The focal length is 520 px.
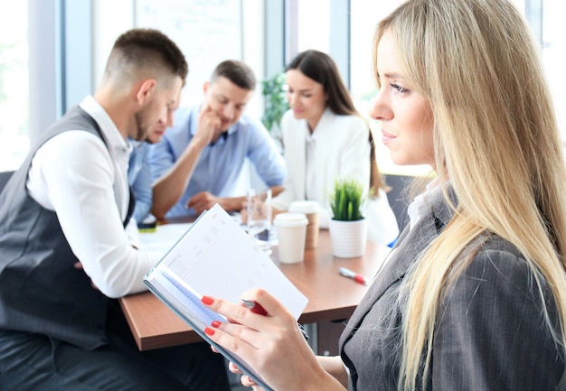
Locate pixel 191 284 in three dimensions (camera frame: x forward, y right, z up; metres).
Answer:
(0.90, -0.16, -0.16)

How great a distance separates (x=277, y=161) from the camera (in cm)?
323

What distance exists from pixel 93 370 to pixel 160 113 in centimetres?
95

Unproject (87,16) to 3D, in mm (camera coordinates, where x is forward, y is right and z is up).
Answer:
(3553, -1333, 1219)

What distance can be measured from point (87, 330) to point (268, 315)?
88 cm

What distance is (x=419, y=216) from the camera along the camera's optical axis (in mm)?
943

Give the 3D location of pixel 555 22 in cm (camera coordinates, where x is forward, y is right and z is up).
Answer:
(248, 129, 82)

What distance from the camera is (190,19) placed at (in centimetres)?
402

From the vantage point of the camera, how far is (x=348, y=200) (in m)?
1.74

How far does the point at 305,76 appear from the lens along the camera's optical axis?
2.81 metres

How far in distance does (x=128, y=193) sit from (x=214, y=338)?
109 centimetres

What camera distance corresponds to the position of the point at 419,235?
90cm

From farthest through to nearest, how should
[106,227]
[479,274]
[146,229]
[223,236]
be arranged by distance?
[146,229] > [106,227] > [223,236] > [479,274]

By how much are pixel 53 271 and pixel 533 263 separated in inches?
49.6

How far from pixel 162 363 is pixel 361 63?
9.51 ft

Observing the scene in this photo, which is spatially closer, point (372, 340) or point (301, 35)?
point (372, 340)

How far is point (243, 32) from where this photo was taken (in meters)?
4.27

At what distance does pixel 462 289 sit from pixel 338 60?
3.47 m

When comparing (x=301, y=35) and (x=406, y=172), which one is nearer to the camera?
(x=406, y=172)

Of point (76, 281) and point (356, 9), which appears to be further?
point (356, 9)

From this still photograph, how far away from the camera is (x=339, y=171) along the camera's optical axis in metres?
2.68

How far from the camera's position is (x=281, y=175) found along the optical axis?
322 cm

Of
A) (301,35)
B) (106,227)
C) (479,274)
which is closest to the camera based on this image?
(479,274)
